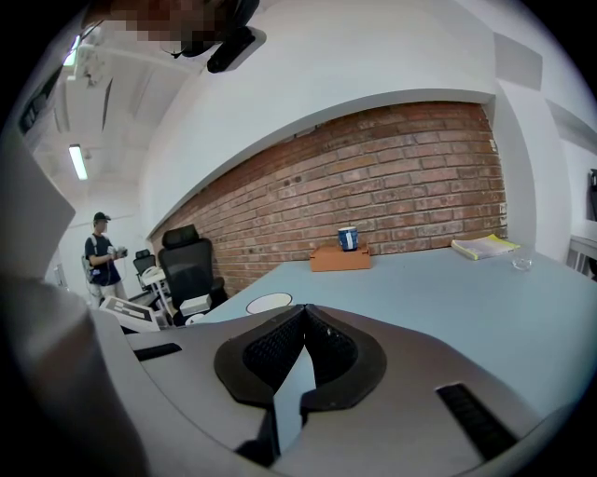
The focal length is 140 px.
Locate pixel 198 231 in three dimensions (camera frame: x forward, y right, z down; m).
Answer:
(1.237, -1.073, -0.063)

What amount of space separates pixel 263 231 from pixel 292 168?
16.35 inches

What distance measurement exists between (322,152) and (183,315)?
5.065 feet

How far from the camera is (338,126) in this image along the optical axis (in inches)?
21.95

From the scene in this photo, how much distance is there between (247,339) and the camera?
0.193ft

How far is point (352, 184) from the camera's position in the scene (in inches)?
23.62

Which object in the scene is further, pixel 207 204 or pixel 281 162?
pixel 207 204

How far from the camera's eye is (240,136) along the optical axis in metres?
0.632

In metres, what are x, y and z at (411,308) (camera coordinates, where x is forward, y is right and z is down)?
(0.248, 0.240, 0.159)

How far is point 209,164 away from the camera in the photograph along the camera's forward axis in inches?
30.67

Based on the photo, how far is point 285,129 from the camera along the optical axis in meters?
0.558

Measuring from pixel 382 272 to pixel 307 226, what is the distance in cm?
42.4

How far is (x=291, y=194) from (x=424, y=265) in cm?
67.9

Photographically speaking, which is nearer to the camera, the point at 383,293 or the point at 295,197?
the point at 383,293

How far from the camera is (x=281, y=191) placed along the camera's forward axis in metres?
0.754

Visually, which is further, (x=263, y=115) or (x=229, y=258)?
(x=229, y=258)

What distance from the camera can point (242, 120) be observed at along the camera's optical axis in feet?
1.990
